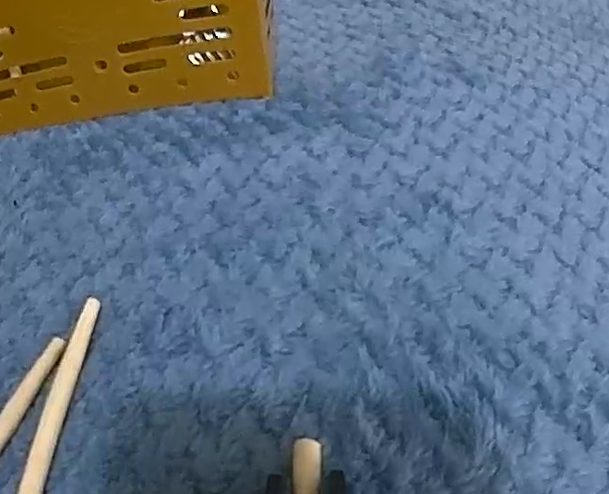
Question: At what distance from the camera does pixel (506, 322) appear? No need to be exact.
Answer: 15 centimeters.

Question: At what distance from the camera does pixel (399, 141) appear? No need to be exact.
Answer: 21 centimeters.

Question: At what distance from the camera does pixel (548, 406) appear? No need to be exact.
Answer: 13 centimeters.

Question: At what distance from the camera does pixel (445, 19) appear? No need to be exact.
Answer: 30 centimeters.

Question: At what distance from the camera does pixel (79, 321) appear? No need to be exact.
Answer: 16 centimeters.

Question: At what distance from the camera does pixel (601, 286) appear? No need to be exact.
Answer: 16 centimeters.

